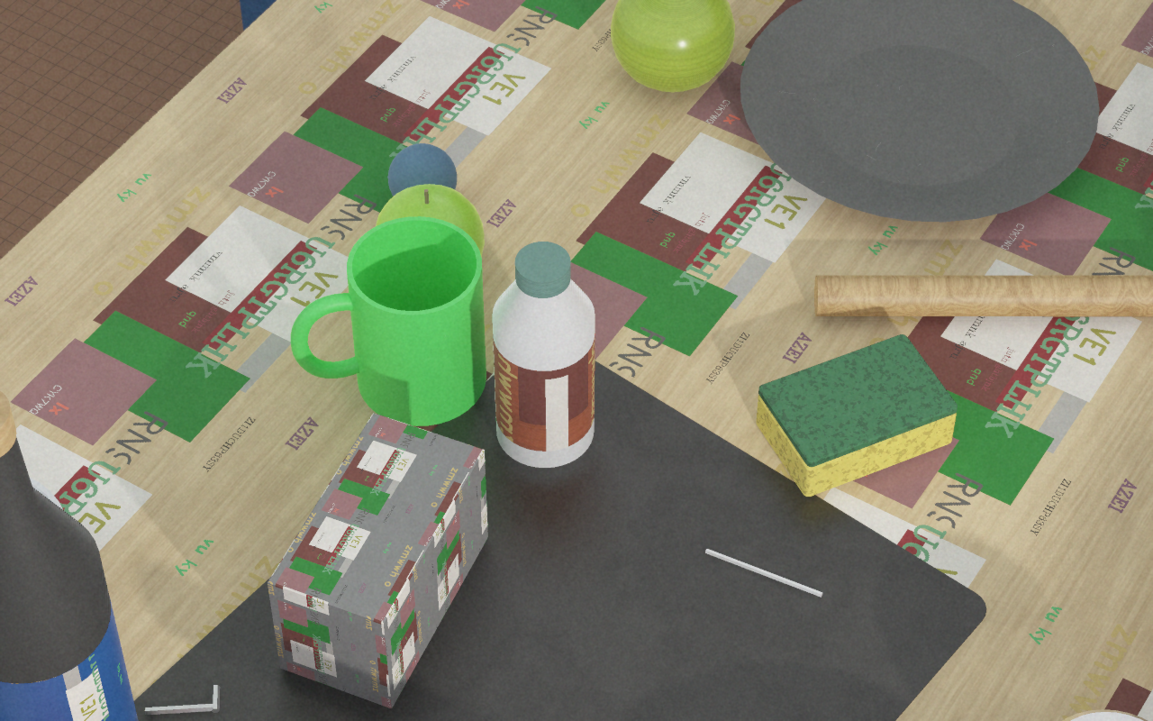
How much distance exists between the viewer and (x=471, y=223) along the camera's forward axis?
154.3cm

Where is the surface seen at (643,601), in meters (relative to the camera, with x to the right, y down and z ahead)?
(0.037, 0.132, 1.422)

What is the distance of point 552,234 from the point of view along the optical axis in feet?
5.271

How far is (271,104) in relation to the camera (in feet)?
5.525

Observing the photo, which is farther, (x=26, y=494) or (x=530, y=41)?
(x=530, y=41)

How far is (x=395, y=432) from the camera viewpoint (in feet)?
4.590

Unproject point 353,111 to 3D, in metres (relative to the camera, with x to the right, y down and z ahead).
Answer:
(-0.144, -0.161, 1.679)

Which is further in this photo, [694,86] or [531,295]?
[694,86]

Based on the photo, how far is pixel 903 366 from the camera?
4.887 feet

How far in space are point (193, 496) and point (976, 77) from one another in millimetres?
589

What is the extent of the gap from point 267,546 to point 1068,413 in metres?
0.469

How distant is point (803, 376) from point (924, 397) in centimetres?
6.9

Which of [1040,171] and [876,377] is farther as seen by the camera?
[1040,171]

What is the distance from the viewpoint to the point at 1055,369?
1.533 m

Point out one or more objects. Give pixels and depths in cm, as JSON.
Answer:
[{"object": "bottle", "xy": [544, 360], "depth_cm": 141.4}, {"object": "mug", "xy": [409, 346], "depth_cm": 145.2}]

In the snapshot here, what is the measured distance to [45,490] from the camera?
1.440 meters

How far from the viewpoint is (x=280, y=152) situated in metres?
1.654

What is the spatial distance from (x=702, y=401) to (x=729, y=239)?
0.436 ft
